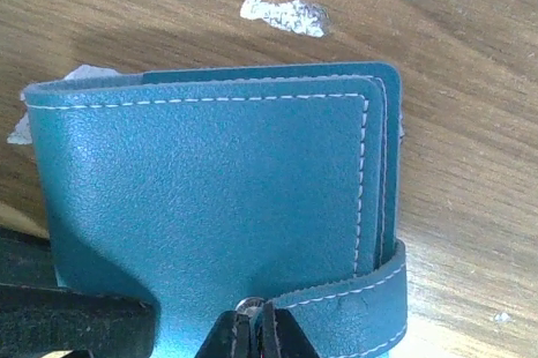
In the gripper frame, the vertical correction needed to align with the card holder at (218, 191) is 3 cm up.
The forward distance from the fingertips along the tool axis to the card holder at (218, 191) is 1 cm.
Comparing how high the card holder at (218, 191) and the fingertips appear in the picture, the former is higher.
